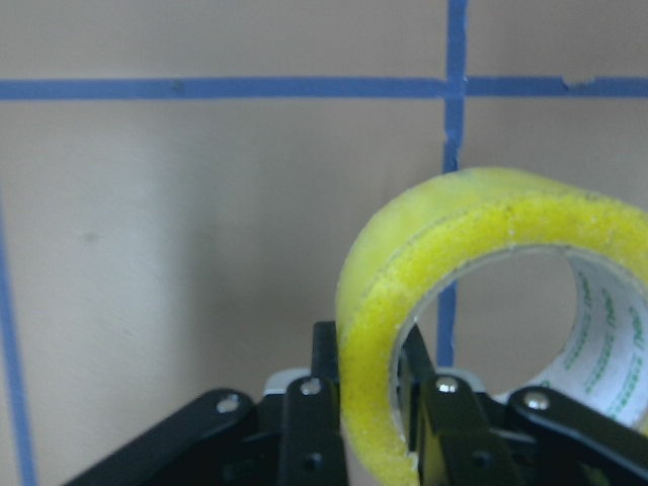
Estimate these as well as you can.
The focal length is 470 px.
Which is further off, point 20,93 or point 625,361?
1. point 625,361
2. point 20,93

2

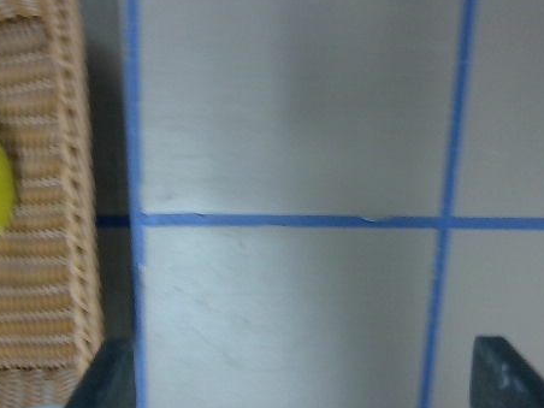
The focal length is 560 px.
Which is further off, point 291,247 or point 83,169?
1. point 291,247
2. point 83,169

1

